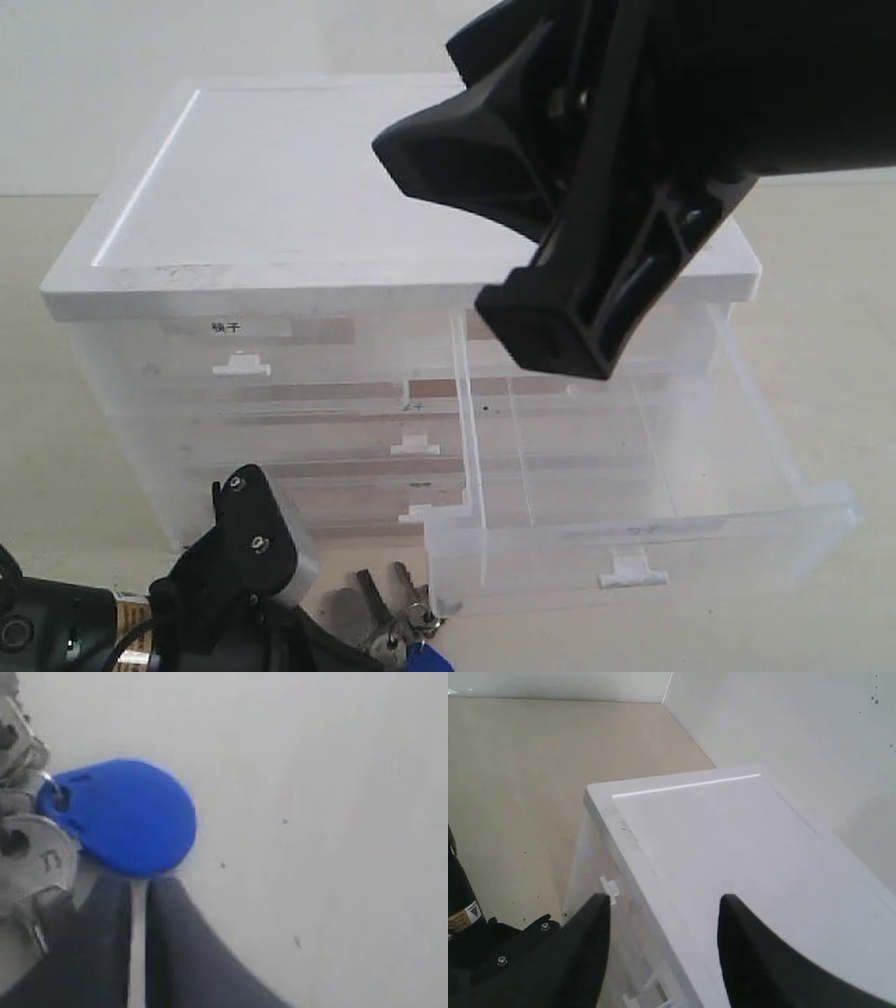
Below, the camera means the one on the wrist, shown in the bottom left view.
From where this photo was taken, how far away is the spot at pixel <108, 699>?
~0.17 m
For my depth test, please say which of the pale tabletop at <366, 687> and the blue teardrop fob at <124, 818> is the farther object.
the pale tabletop
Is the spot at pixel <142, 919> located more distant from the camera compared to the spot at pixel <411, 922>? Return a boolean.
false
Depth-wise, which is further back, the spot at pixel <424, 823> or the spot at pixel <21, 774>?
the spot at pixel <424, 823>
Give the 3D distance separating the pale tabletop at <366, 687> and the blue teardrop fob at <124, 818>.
~0.09 m
